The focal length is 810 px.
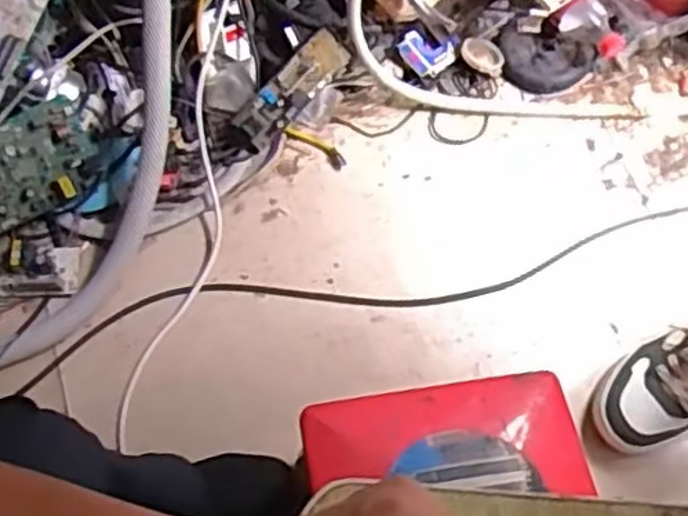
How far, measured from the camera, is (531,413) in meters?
0.783

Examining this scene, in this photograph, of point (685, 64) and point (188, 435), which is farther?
point (685, 64)

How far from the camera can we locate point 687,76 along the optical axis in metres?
1.235

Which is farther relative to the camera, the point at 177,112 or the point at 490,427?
the point at 177,112

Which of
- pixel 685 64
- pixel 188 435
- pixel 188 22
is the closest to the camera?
pixel 188 435

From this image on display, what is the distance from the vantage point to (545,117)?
1.187 meters

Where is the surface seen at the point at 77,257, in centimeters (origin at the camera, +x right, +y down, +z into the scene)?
(-34.3, -0.1, 102.3)

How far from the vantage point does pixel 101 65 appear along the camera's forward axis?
42.65 inches

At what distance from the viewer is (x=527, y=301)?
3.520ft

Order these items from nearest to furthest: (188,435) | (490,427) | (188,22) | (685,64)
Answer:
(490,427)
(188,435)
(188,22)
(685,64)

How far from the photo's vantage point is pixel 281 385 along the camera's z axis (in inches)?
39.78

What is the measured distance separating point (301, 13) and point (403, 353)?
47.2 centimetres

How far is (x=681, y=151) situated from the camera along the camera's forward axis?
1.194 metres

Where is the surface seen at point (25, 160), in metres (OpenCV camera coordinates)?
(-0.403, -0.123, 0.996)

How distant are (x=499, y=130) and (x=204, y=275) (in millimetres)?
467

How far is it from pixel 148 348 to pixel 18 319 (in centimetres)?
16.7

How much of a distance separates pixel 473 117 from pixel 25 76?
2.026 ft

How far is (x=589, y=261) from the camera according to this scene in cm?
110.5

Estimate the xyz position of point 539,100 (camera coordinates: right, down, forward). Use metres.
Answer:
(0.278, -0.227, 1.196)

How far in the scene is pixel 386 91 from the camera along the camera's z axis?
1.165m

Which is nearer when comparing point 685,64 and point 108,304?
point 108,304

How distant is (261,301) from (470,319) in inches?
10.54

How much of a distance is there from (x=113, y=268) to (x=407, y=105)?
47.3cm
